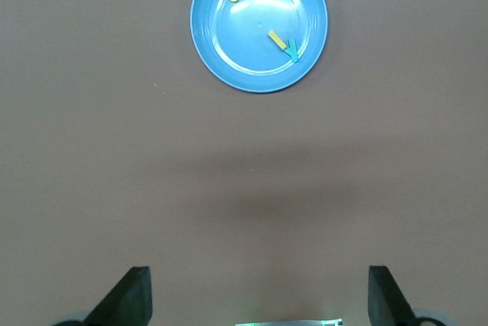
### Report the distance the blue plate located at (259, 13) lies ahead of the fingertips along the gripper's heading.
39.8 cm along the approach axis.

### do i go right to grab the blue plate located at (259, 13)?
No

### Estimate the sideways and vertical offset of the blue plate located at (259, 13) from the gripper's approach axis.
Move 2.8 cm left and 20.6 cm up.

